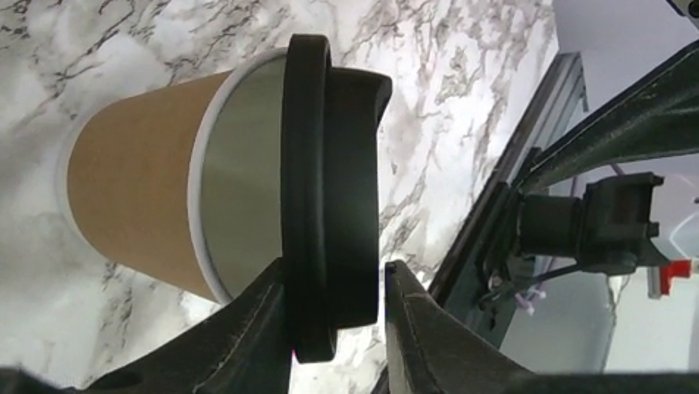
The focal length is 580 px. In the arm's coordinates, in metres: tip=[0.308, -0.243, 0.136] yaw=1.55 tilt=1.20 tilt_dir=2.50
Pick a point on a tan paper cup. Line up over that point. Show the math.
Tan paper cup: at (169, 175)
Where the gripper would land: (109, 248)
Offset right in the picture: about -0.022 m (measured parallel to the ground, though from here the point appears right of the landing spot)
Offset up in the picture: about 0.025 m
Picture right, in the arm's axes = (cos(yaw), sin(yaw)) = (cos(1.55), sin(1.55)) = (0.021, 1.000)
Picture up, in the arm's axes = (-sin(yaw), cos(yaw)) = (-1.000, 0.021)
Move = offset right * picture right + offset up * picture up = -0.022 * (0.021, 1.000) + 0.025 * (-1.000, 0.021) = (-0.025, -0.021) m
Goal = tip + move = (0.308, -0.243) + (-0.025, -0.021) = (0.283, -0.264) m
Length of the move = sqrt((-0.025)^2 + (-0.021)^2) = 0.033 m
Lined up before the move (within 0.02 m)? 0.033 >= 0.02, so no
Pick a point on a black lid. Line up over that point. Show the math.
Black lid: at (332, 106)
Where the gripper would land: (109, 248)
Offset right in the picture: about -0.015 m (measured parallel to the ground, though from here the point appears right of the landing spot)
Offset up in the picture: about 0.040 m
Picture right, in the arm's axes = (cos(yaw), sin(yaw)) = (cos(1.55), sin(1.55)) = (0.021, 1.000)
Picture up, in the arm's axes = (-sin(yaw), cos(yaw)) = (-1.000, 0.021)
Move = offset right * picture right + offset up * picture up = -0.015 * (0.021, 1.000) + 0.040 * (-1.000, 0.021) = (-0.040, -0.014) m
Goal = tip + move = (0.308, -0.243) + (-0.040, -0.014) = (0.268, -0.257) m
Length of the move = sqrt((-0.040)^2 + (-0.014)^2) = 0.042 m
Lined up before the move (within 0.02 m)? 0.042 >= 0.02, so no
